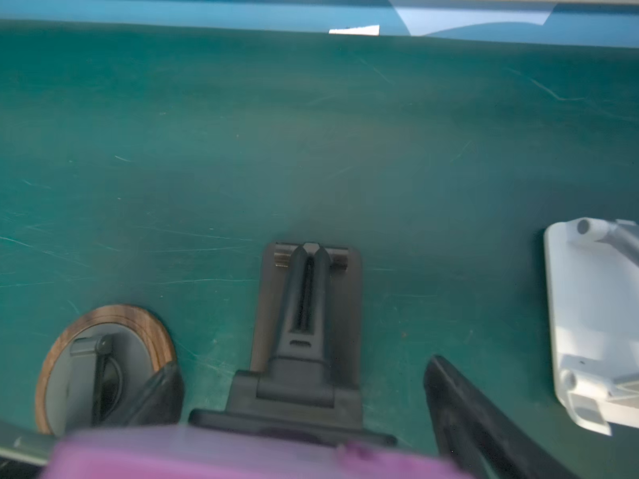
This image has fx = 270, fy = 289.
### Figure out whether the white stand at 614,358 lies left or right of the hand.
right

